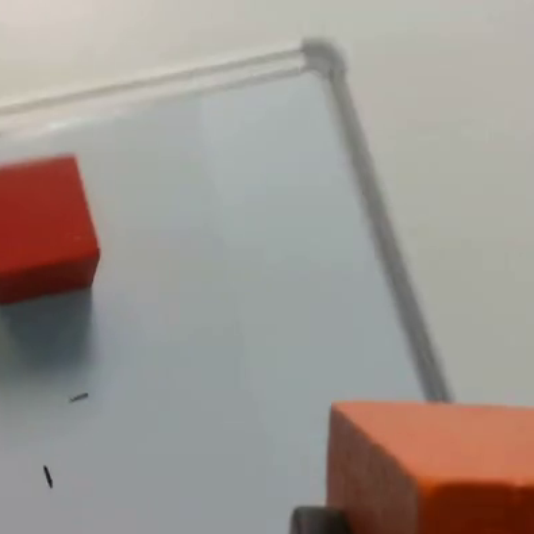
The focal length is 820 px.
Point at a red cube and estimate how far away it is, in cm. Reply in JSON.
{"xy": [31, 215], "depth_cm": 36.9}
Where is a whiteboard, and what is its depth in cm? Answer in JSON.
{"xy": [242, 307], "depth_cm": 44.0}
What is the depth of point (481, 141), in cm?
49.8
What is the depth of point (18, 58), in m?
0.437
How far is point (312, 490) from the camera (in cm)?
43.3
